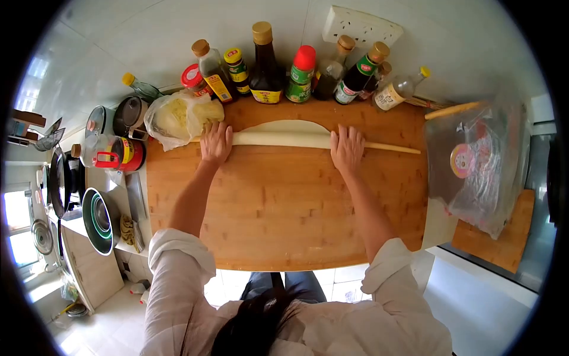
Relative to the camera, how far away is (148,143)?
1.590ft

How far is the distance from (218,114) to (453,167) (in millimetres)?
698

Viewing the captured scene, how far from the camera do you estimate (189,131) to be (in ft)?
1.34

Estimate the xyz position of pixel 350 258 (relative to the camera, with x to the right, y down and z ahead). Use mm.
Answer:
(202, 234, 491)

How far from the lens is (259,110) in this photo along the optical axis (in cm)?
48.8

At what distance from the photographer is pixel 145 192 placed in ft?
1.60

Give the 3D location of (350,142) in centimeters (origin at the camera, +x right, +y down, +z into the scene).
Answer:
(17.3, -10.0, 44.1)

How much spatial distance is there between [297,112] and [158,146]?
450mm

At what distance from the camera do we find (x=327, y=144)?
486 millimetres

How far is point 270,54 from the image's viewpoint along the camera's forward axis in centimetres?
29.0

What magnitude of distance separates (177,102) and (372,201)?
0.57 metres

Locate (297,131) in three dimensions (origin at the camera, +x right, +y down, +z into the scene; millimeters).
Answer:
(37, -138, 485)

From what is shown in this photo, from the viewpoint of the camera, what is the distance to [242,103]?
48.8 cm

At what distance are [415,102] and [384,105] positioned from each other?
0.18 meters

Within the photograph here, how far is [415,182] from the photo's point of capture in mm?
504

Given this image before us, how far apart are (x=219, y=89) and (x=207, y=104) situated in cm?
7.2

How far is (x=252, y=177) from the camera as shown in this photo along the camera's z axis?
497mm
